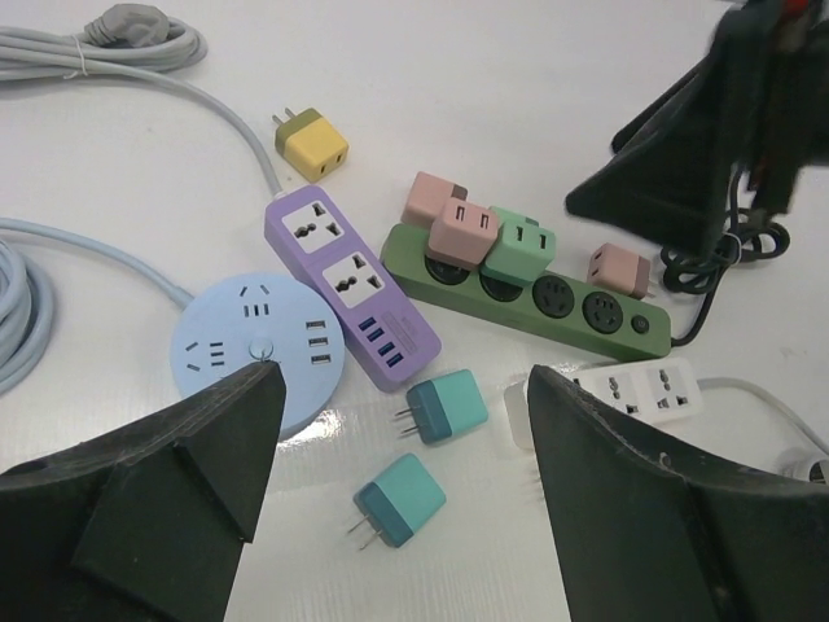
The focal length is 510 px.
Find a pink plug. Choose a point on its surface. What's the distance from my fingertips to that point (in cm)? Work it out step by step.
Where the fingertips would meet: at (404, 371), depth ≈ 15.0 cm
Pink plug: at (464, 230), depth ≈ 34.3 cm
Ahead = object depth − fingertip depth = 34.3 − 15.0 = 19.3 cm
Right of the fingertips ≈ 3.4 cm
Down from the fingertips ≈ -7.4 cm
Distance = √(ahead² + right² + down²) = √(19.3² + 3.4² + (-7.4)²) = 20.9 cm
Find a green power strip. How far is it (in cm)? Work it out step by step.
Pixel: (562, 310)
Edges: (382, 252), (670, 346)
Apparent size = √((670 − 382)² + (346 − 252)²) = 303 px
Physical size ≈ 24.9 cm
Depth = focal length × physical size ÷ apparent size = 510 × 24.9 ÷ 303 = 41.9 cm
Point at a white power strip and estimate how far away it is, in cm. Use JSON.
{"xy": [657, 391], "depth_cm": 39.6}
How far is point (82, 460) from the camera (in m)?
0.076
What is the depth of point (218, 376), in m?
0.312
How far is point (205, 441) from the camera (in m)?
0.097
